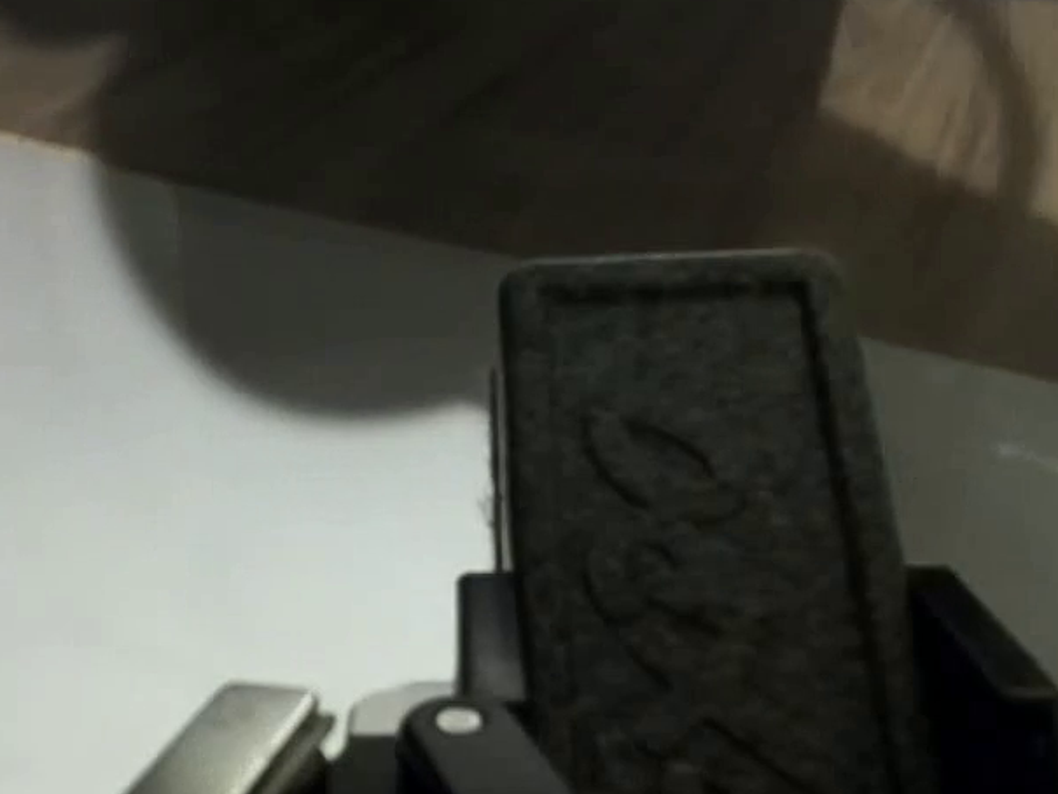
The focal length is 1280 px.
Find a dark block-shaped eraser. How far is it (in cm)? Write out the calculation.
Pixel: (695, 466)
Edge pixels: (518, 636), (899, 560)
Apparent size = √((899 - 518)² + (636 - 560)²) = 389 px
True size ≈ 4.9 cm
Depth = focal length · true size / apparent size = 1280 · 4.9 / 389 = 16.1 cm
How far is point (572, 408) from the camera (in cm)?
17.0
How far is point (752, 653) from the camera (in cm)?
15.5
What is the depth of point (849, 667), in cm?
15.3
